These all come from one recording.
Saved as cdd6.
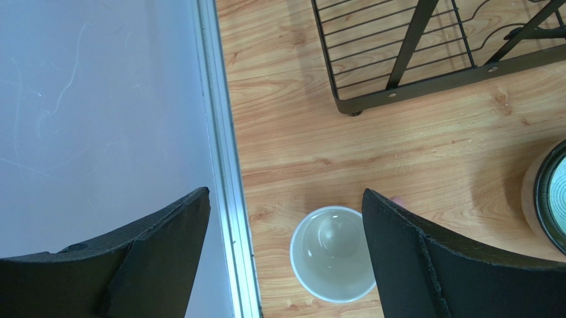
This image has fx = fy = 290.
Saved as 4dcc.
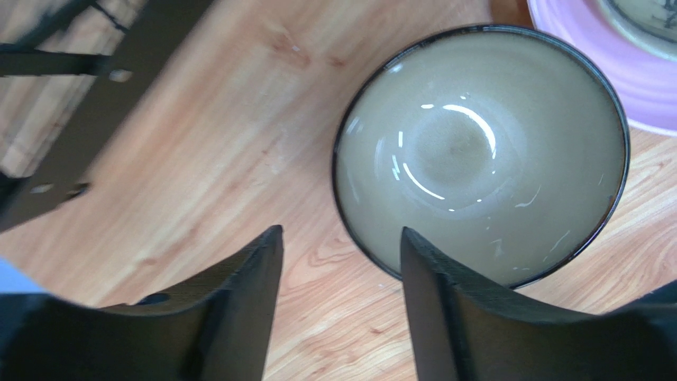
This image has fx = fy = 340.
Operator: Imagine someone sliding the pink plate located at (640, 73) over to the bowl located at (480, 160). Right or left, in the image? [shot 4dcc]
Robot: left
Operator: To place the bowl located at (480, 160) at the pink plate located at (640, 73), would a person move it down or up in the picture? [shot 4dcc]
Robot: up
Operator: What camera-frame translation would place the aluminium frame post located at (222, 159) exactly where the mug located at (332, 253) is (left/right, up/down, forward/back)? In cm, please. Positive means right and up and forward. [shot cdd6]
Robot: (15.1, -11.3, -8.7)
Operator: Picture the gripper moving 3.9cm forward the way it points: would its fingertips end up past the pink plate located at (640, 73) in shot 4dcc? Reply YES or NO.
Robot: NO
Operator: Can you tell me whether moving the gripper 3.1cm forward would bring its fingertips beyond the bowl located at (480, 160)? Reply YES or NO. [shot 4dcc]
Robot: NO
